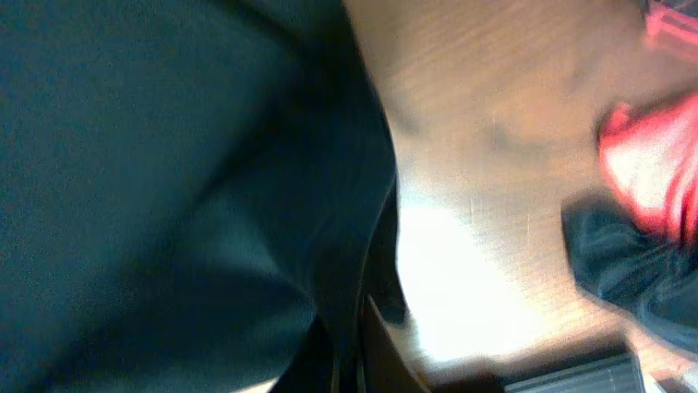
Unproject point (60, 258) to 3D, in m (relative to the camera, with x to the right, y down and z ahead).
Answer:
(-0.201, 0.045, 0.247)

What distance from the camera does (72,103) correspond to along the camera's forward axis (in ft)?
0.702

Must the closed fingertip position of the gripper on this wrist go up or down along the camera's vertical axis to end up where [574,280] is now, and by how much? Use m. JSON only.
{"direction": "down", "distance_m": 0.026}

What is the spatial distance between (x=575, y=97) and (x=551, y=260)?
0.116 metres

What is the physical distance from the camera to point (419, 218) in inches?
9.69

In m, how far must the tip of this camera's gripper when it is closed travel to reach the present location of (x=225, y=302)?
0.195

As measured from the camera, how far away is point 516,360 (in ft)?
0.967

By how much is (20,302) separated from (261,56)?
0.250m

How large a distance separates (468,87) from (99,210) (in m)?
0.254

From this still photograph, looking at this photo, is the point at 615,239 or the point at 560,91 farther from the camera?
the point at 615,239

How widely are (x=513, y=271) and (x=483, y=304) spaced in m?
0.035

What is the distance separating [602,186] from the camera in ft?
0.771

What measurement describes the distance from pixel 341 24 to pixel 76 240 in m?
0.230

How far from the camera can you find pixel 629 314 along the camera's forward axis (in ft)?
0.805

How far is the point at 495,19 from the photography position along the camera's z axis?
199 millimetres

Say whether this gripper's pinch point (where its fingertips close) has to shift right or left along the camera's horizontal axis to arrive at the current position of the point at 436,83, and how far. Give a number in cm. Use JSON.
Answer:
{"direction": "right", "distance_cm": 5.5}

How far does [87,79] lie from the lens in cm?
20.9

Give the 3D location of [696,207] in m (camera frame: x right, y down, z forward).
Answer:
(0.221, 0.008, 0.221)

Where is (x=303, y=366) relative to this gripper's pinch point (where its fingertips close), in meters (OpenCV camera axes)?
(-0.007, -0.005, -0.033)

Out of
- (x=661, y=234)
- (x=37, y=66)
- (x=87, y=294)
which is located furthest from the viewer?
(x=87, y=294)

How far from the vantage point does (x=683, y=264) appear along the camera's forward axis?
8.88 inches

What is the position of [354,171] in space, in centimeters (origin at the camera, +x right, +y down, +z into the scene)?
(0.6, -1.5, 23.5)

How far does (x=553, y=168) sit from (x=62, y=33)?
1.012 ft

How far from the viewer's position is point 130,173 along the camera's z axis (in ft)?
0.757

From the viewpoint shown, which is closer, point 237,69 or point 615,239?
point 237,69

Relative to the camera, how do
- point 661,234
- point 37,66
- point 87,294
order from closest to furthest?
point 37,66 < point 661,234 < point 87,294

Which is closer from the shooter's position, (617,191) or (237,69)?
(237,69)
